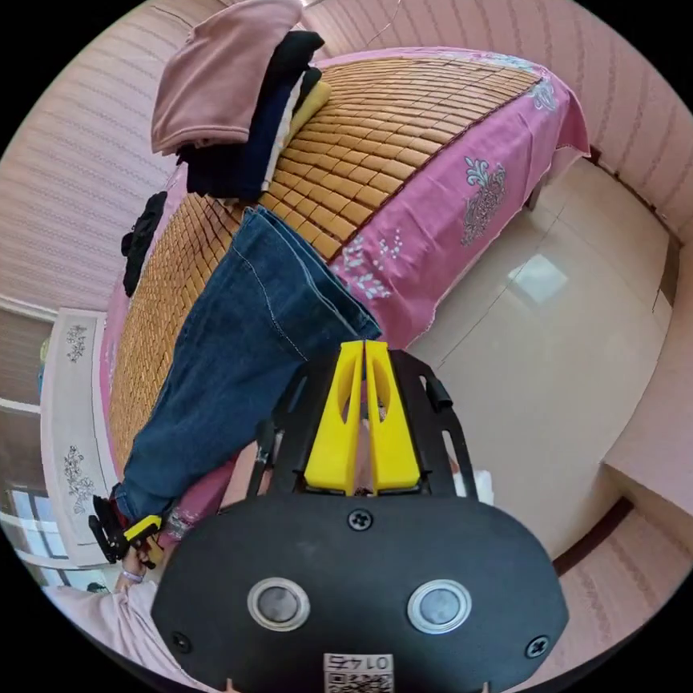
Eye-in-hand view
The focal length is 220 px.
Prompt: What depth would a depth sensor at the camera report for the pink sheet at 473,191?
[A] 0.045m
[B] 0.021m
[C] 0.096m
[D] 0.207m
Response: [D] 0.207m

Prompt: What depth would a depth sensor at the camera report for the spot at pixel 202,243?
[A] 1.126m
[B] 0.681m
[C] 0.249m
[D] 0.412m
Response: [D] 0.412m

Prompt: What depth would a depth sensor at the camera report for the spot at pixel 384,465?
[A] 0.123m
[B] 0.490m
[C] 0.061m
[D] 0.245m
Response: [C] 0.061m

